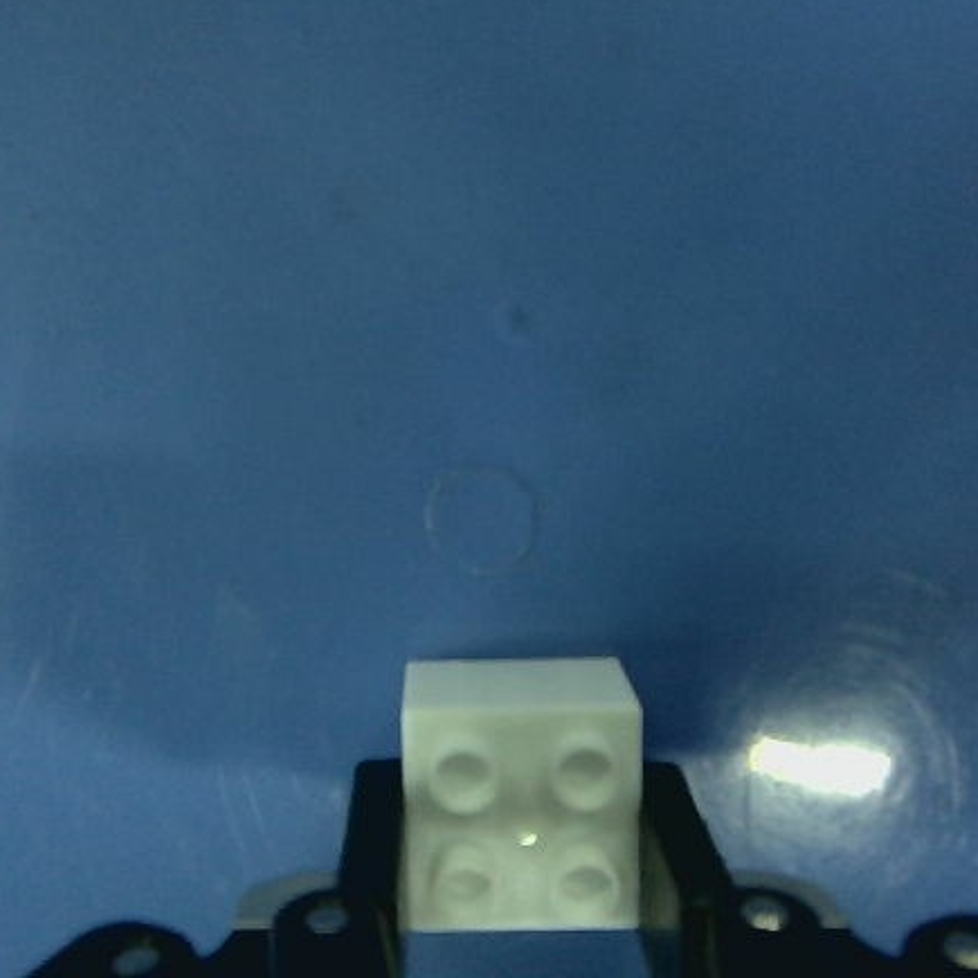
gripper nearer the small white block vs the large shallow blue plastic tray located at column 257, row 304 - The small white block
